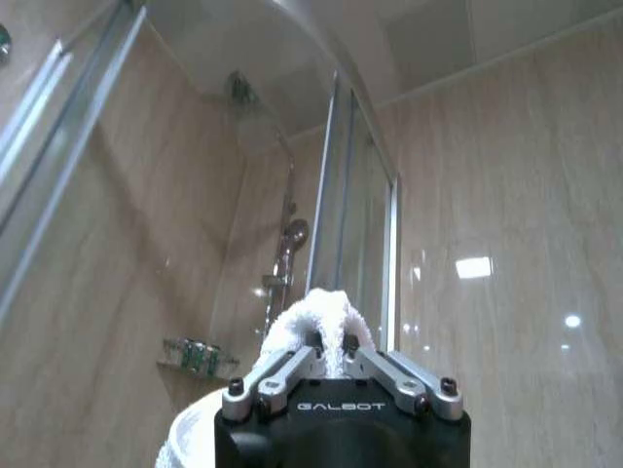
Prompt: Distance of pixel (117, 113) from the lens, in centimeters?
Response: Depth: 107.3 centimeters.

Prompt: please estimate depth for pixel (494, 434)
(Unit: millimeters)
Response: I'd say 761 millimeters.

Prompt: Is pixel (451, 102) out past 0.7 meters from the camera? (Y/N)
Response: Y

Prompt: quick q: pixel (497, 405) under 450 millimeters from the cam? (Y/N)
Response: N

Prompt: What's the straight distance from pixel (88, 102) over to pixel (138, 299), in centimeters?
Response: Somewhere around 64.0 centimeters.

